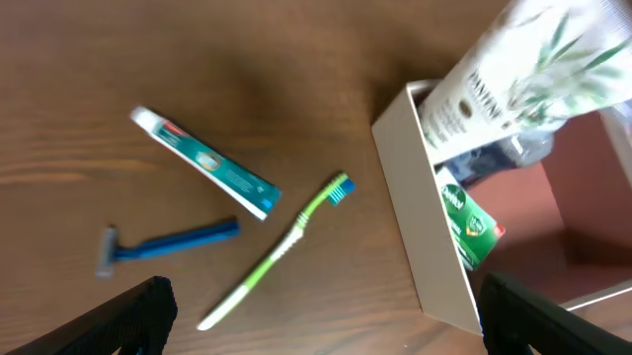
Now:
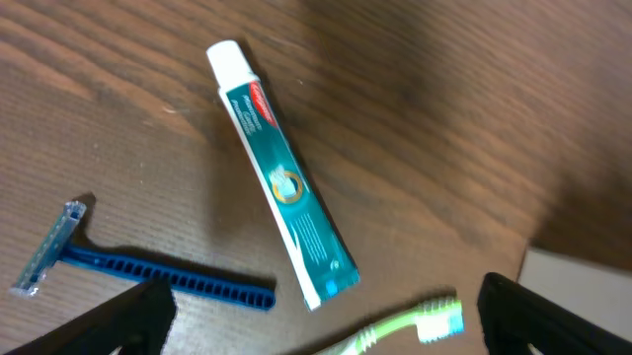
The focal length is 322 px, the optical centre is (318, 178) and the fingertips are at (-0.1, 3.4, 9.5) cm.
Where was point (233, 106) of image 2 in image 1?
[160, 137]
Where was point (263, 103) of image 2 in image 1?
[175, 128]
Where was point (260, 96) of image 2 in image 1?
[172, 126]
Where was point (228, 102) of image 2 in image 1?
[157, 136]
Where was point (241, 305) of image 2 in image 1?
[220, 235]
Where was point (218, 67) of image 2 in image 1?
[140, 122]
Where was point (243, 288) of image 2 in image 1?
[217, 228]
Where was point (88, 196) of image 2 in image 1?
[110, 225]
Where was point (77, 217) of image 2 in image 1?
[112, 234]
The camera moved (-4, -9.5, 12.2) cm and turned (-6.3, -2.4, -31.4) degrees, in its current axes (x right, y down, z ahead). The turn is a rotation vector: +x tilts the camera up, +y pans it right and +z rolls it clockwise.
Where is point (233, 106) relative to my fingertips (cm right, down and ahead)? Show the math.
Same point in image 1: (160, 137)
Lens distortion: small
With the camera's turn undone = (160, 137) rotated by (6.3, 2.4, 31.4) degrees = (225, 28)
Disparity in y = 28 − 106 = -78 px
Pixels from centre = 28 − 178 = -150 px
Depth = (focal length × move down − pixels from centre × move ahead) ÷ disparity = (322 × (-9.5) − (-150) × 12.2) ÷ (-78) = (-3059 − (-1830)) ÷ (-78) = -1229 ÷ (-78) = 15.8 cm
Right of the camera = (x − centre x) × depth ÷ focal length = (233 − 318) × 15.8 ÷ 322 = -4.2 cm
Down from the camera = (y − centre y) × depth ÷ focal length = (106 − 178) × 15.8 ÷ 322 = -3.5 cm
Offset = (right, down, depth) − fingertips = (-4.2, -3.5, 15.8) − (-0.1, 3.4, 9.5) = (-4.1, -6.9, 6.3) cm
If I closed now, would that point be between the fingertips? no
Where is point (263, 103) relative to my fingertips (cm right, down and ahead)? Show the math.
Same point in image 1: (175, 128)
Lens distortion: small
With the camera's turn undone = (175, 128) rotated by (6.3, 2.4, 31.4) degrees = (243, 28)
Disparity in y = 28 − 103 = -75 px
Pixels from centre = 28 − 178 = -150 px
Depth = (focal length × move down − pixels from centre × move ahead) ÷ disparity = (322 × (-9.5) − (-150) × 12.2) ÷ (-75) = (-3059 − (-1830)) ÷ (-75) = -1229 ÷ (-75) = 16.4 cm
Right of the camera = (x − centre x) × depth ÷ focal length = (263 − 318) × 16.4 ÷ 322 = -2.8 cm
Down from the camera = (y − centre y) × depth ÷ focal length = (103 − 178) × 16.4 ÷ 322 = -3.8 cm
Offset = (right, down, depth) − fingertips = (-2.8, -3.8, 16.4) − (-0.1, 3.4, 9.5) = (-2.7, -7.2, 6.9) cm
If I closed now, would that point be between the fingertips? no
